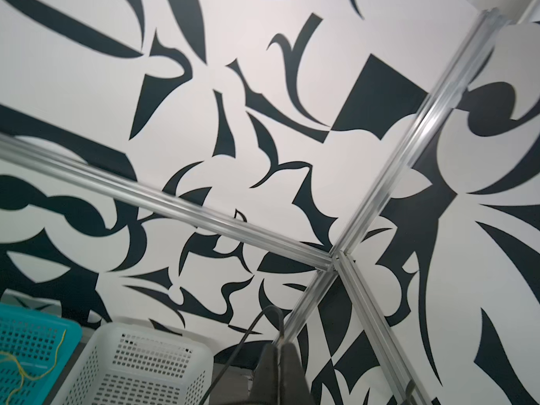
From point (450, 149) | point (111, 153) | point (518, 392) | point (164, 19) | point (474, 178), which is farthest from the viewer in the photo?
point (111, 153)

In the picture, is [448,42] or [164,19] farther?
[448,42]

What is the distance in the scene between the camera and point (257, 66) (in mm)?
447

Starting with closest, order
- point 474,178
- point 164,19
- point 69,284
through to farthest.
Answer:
point 474,178 → point 164,19 → point 69,284

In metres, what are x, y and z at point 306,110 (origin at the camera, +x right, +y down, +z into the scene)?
(0.068, -0.158, 0.481)

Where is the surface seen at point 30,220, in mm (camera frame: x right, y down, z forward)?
(-479, 34, 549)

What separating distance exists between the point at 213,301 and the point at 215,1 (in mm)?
585

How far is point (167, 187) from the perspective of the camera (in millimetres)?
532

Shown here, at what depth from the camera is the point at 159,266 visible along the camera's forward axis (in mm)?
616

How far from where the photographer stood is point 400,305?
0.435m

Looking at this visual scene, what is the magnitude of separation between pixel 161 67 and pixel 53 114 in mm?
202

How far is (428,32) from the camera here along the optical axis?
439 mm

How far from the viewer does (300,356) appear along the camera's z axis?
66.2cm

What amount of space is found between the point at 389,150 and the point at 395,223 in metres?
0.139

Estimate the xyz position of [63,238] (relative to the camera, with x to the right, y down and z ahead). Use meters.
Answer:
(-0.432, 0.072, 0.571)

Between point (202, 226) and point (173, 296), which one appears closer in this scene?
point (202, 226)

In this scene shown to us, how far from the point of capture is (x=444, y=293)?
369 millimetres

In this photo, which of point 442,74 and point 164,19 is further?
point 442,74

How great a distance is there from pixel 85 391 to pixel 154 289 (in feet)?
0.678

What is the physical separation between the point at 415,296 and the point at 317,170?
0.274 m

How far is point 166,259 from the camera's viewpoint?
23.98 inches

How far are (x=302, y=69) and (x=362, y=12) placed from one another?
12.4 cm

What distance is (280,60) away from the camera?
1.460 ft
